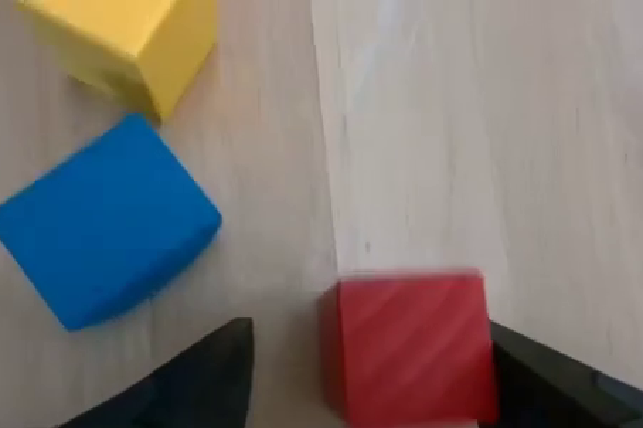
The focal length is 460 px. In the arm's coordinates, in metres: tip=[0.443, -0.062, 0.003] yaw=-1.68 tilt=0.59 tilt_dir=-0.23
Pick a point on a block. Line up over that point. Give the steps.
Block: at (104, 228)
Where the gripper would land: (352, 336)
Gap right in the image ~ -0.053 m
Gap up in the image ~ 0.019 m
Image right, in the arm's axes = (cos(yaw), sin(yaw)) = (cos(-1.68), sin(-1.68)) = (-0.109, -0.994)
Image up, in the arm's axes = (-sin(yaw), cos(yaw)) = (0.994, -0.109)
Move = gap right * image right + gap up * image up = -0.053 * (-0.109, -0.994) + 0.019 * (0.994, -0.109) = (0.025, 0.051) m
New position = tip + move = (0.443, -0.062) + (0.025, 0.051) = (0.468, -0.011) m
Distance to move = sqrt(0.025**2 + 0.051**2) = 0.057 m
Lined up to begin with (within 0.02 m)? 0.057 >= 0.02, so no
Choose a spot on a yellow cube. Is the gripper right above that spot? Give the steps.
Yellow cube: at (132, 44)
Where the gripper would land: (352, 336)
Gap right in the image ~ -0.048 m
Gap up in the image ~ 0.054 m
Image right, in the arm's axes = (cos(yaw), sin(yaw)) = (cos(-1.68), sin(-1.68)) = (-0.109, -0.994)
Image up, in the arm's axes = (-sin(yaw), cos(yaw)) = (0.994, -0.109)
Move = gap right * image right + gap up * image up = -0.048 * (-0.109, -0.994) + 0.054 * (0.994, -0.109) = (0.059, 0.042) m
New position = tip + move = (0.443, -0.062) + (0.059, 0.042) = (0.502, -0.020) m
Distance to move = sqrt(0.059**2 + 0.042**2) = 0.072 m
Lined up (within 0.02 m)? 0.072 >= 0.02, so no
